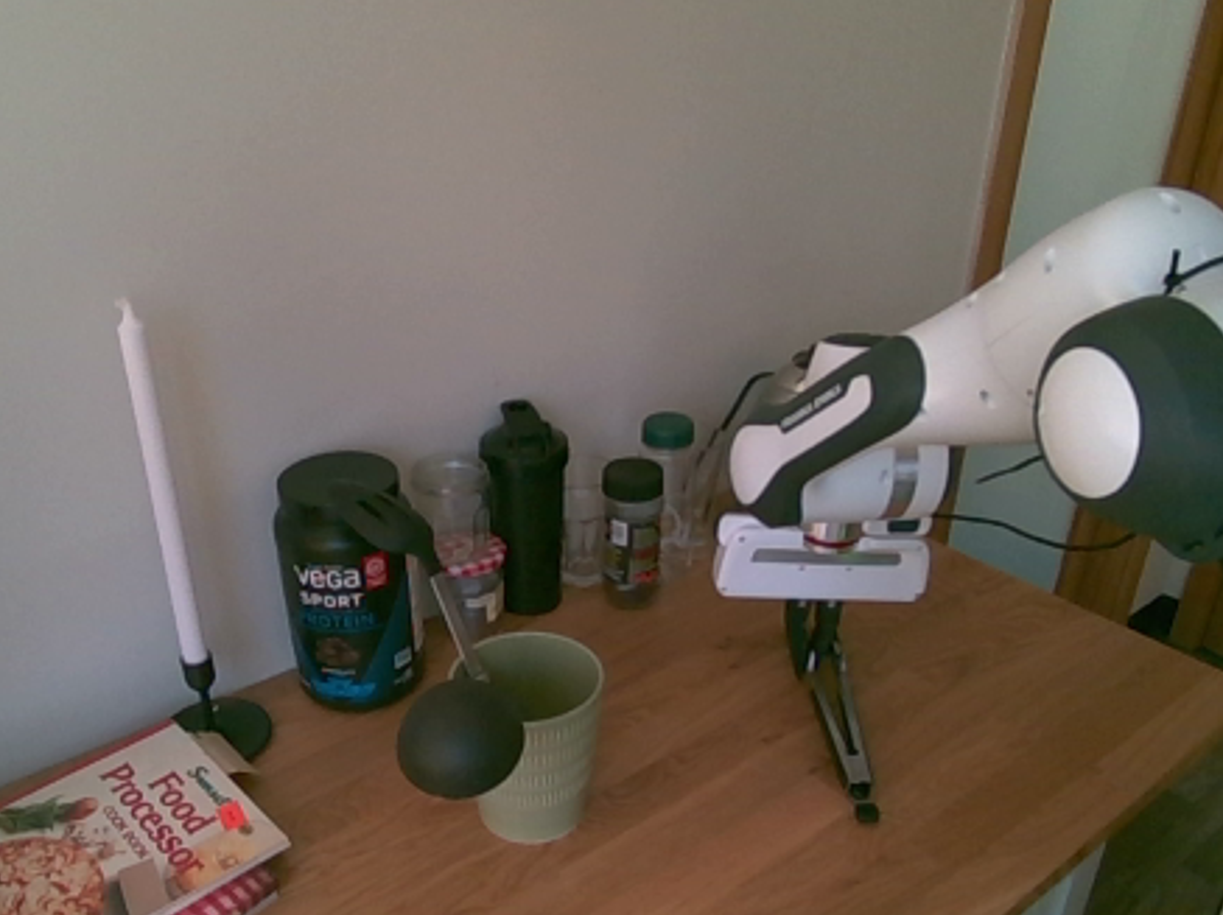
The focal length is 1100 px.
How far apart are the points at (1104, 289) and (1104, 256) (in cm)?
1.7
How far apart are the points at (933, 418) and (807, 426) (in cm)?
11.3
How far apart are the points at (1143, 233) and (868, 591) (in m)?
0.532
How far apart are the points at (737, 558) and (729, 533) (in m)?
0.025
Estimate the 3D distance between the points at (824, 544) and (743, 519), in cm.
7.6
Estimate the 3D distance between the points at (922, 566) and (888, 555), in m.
0.032
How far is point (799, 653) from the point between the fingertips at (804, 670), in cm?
3.2
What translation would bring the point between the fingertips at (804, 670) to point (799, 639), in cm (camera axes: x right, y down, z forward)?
-1.3, -3.3, -3.1
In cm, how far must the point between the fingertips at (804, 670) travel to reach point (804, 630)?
5.6
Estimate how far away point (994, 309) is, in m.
0.633
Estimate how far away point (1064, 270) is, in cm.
57.5
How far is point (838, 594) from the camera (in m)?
1.043
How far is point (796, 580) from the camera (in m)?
1.036
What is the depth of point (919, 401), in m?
0.690
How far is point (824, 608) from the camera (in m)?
1.059
